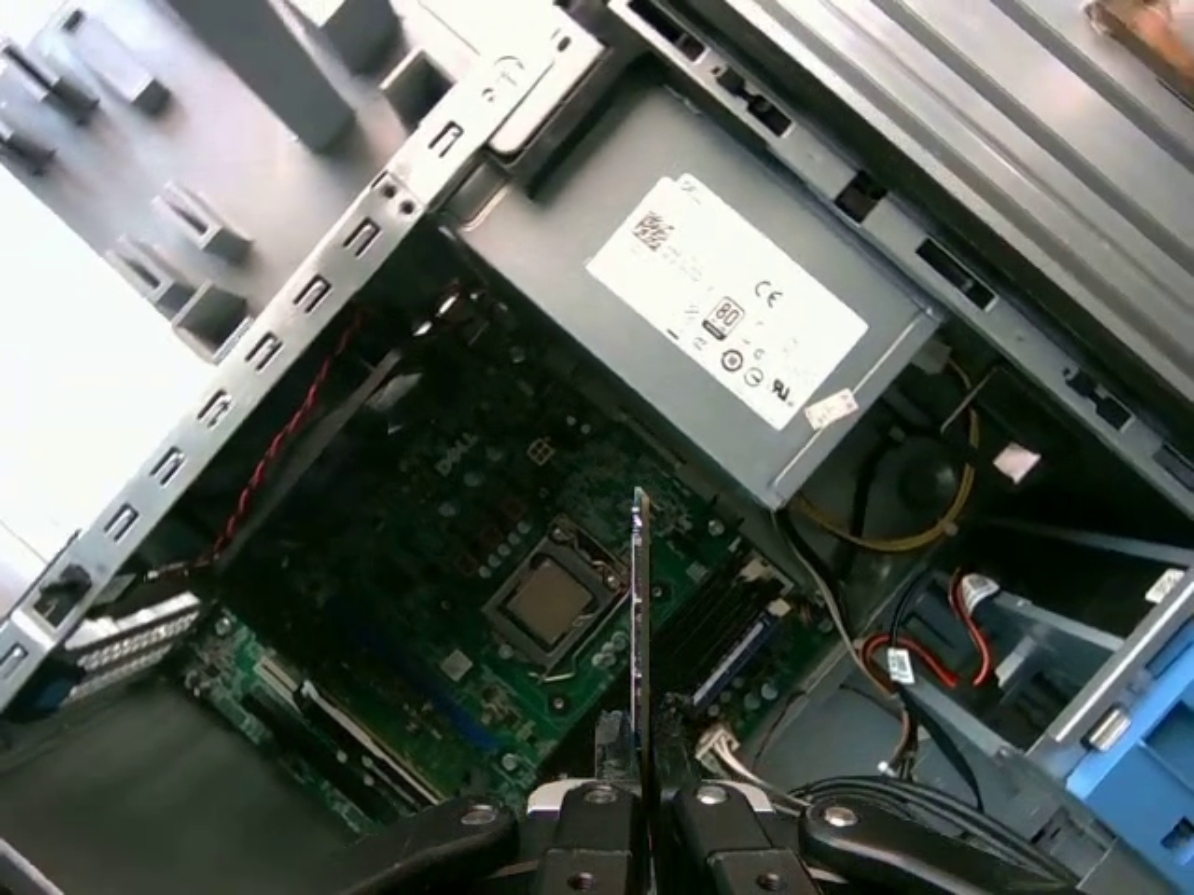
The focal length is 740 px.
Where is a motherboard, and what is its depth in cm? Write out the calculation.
Position in the image: (420, 629)
Endpoints: (347, 820), (658, 453)
Span in pixels = √((658 - 347)² + (820 - 453)²) = 481 px
True span ≈ 24.5 cm
Distance = focal length · true span / span in pixels = 740 · 24.5 / 481 = 37.7 cm
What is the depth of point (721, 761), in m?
0.340
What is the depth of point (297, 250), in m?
0.383
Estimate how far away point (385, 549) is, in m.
0.373
